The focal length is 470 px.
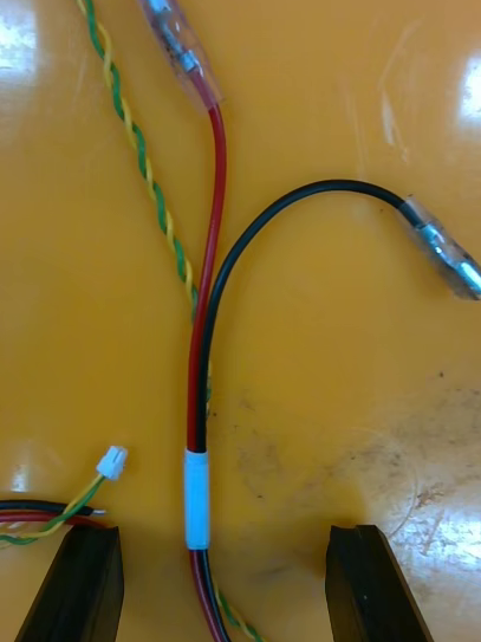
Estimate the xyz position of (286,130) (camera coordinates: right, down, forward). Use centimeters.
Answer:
(0.8, -3.3, 8.0)

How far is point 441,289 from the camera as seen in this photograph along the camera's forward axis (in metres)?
0.090

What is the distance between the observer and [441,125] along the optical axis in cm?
8.1

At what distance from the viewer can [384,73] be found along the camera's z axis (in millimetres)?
79

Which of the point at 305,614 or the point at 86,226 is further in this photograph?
the point at 305,614

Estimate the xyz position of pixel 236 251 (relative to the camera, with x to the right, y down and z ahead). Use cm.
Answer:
(-0.1, -1.3, 8.5)

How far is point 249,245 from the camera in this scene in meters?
0.086

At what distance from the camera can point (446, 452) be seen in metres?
0.100

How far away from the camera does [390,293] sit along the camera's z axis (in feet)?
0.293

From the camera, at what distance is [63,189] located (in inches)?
3.20

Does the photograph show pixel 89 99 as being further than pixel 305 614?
No

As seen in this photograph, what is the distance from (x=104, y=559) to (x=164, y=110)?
84mm

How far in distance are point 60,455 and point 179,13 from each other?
85 mm

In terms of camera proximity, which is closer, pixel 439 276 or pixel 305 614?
pixel 439 276

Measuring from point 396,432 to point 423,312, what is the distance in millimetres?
26

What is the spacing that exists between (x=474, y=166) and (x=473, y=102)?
0.011 meters

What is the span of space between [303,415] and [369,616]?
0.036m

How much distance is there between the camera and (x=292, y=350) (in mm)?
92

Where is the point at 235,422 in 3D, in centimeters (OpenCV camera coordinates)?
(-0.1, 2.1, 9.6)

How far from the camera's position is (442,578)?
0.109 metres

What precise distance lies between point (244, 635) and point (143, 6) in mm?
132
